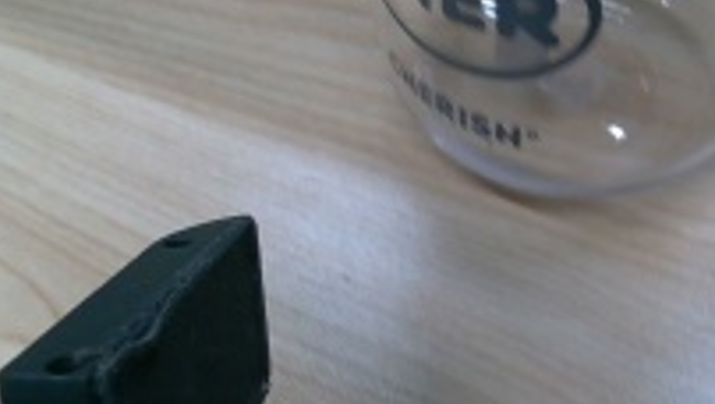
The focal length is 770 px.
Range to the spot at [150, 79]?
=> about 6.8 inches
Range to the spot at [12, 178]?
=> about 6.4 inches
Range to the spot at [437, 228]?
=> about 5.4 inches
